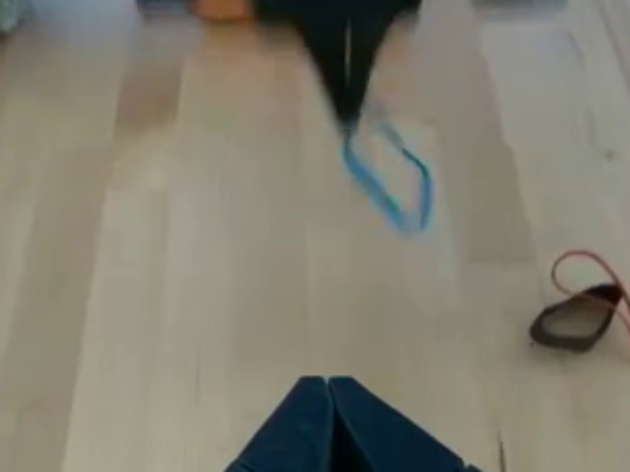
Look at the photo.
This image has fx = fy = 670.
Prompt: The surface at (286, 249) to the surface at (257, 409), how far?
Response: 11.0 cm.

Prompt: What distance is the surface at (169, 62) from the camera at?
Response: 54.0 cm.

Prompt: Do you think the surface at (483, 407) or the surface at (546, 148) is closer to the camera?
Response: The surface at (483, 407).

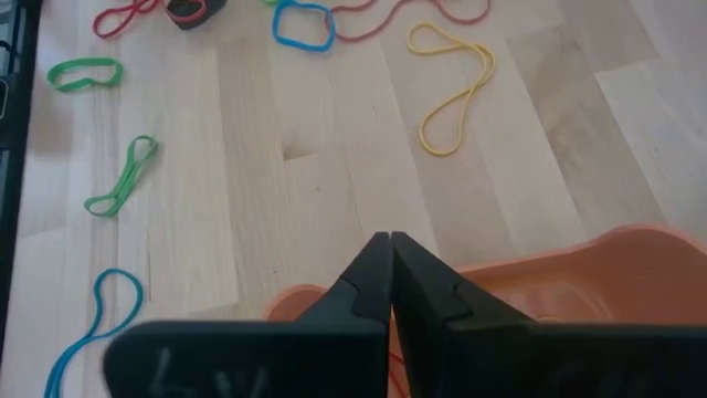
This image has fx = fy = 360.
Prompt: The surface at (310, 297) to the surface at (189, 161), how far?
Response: 17.7 cm.

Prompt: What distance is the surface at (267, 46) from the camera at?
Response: 30.9 cm.

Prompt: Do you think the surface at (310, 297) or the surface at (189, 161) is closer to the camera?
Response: The surface at (310, 297).

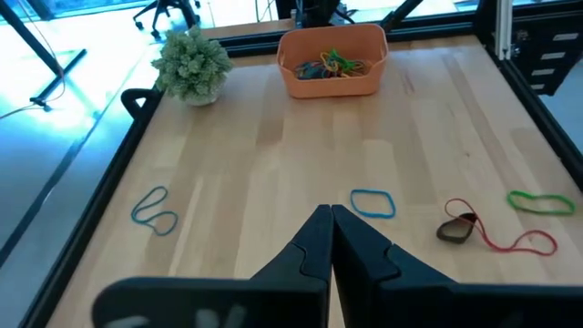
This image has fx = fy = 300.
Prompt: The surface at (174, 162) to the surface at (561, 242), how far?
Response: 58.0 cm.

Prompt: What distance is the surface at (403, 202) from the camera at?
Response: 42.1 cm.

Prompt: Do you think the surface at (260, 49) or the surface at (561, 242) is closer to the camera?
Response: The surface at (561, 242).

